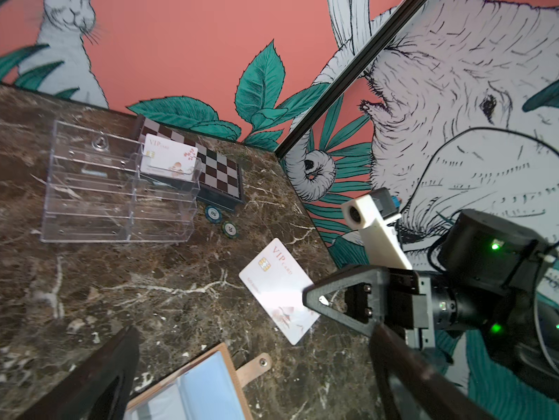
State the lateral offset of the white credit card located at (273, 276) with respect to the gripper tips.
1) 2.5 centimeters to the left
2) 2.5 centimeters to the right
2)
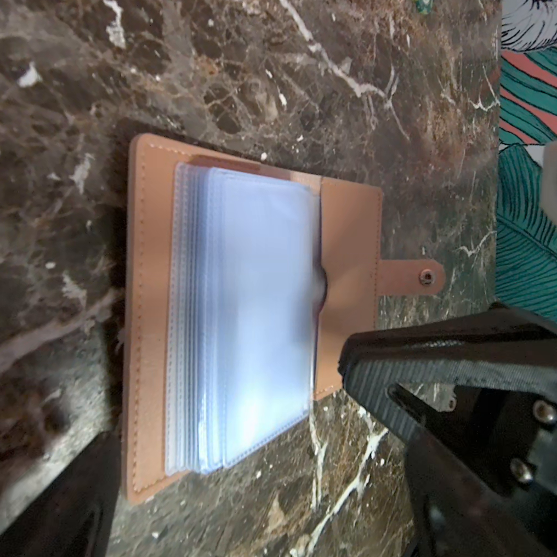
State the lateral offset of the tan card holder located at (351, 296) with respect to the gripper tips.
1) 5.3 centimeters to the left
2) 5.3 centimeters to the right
2)
